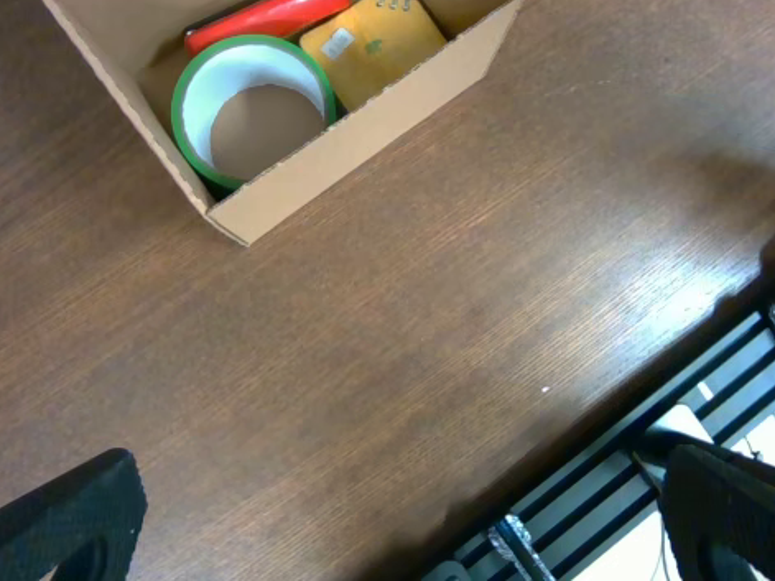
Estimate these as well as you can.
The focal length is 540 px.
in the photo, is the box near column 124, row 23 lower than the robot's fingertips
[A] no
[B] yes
[A] no
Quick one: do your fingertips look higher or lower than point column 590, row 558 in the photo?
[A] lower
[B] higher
[B] higher
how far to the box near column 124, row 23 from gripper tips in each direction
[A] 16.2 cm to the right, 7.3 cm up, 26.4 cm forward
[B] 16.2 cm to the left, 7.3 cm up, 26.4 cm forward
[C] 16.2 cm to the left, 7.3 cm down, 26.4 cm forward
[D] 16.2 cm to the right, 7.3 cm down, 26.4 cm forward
[B] 16.2 cm to the left, 7.3 cm up, 26.4 cm forward
